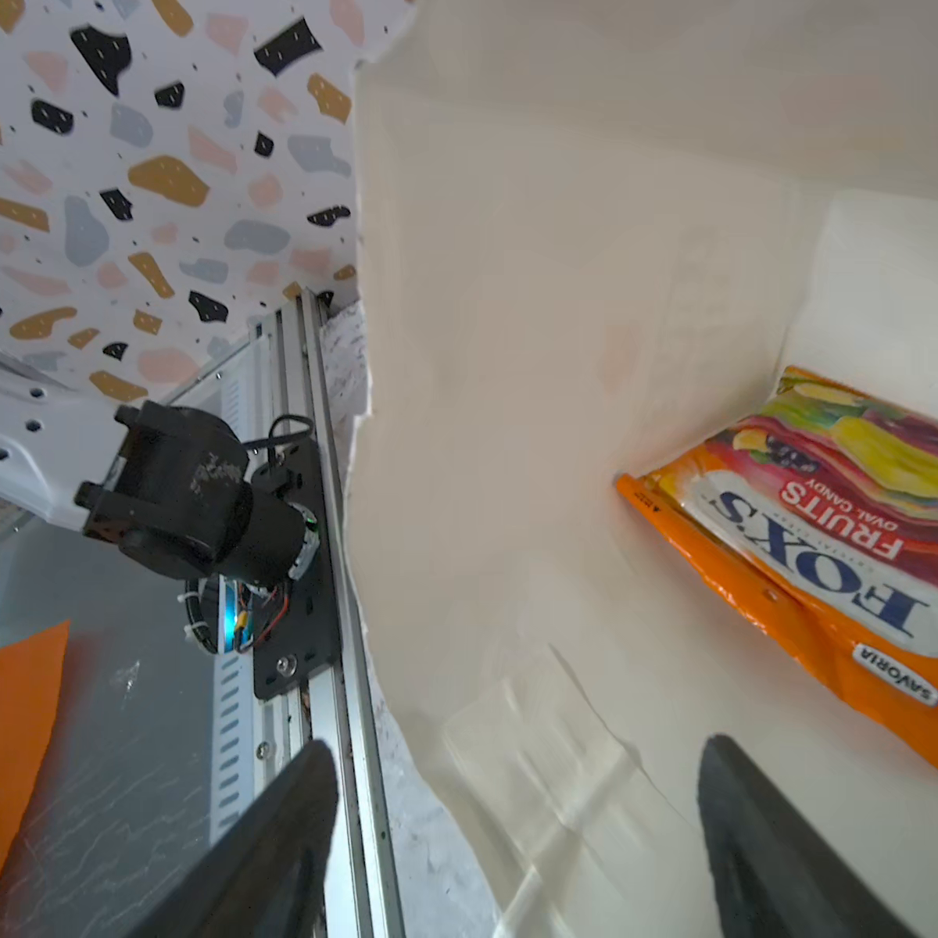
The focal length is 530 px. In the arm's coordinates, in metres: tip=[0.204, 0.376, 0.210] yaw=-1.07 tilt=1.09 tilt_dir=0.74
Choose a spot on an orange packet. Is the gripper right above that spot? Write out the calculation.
Orange packet: at (858, 552)
Going straight down, the gripper lands at: (687, 800)
Gap right in the image: about 0.089 m
Gap up in the image: about 0.075 m
Image right, in the arm's axes = (cos(yaw), sin(yaw)) = (cos(-1.07), sin(-1.07)) = (0.480, -0.877)
Image up, in the arm's axes = (-sin(yaw), cos(yaw)) = (0.877, 0.480)
Move = gap right * image right + gap up * image up = 0.089 * (0.480, -0.877) + 0.075 * (0.877, 0.480) = (0.108, -0.042) m
New position = tip + move = (0.204, 0.376) + (0.108, -0.042) = (0.312, 0.334) m
Distance to move = sqrt(0.108^2 + (-0.042)^2) = 0.116 m
Lined up (within 0.02 m)? 0.116 >= 0.02, so no
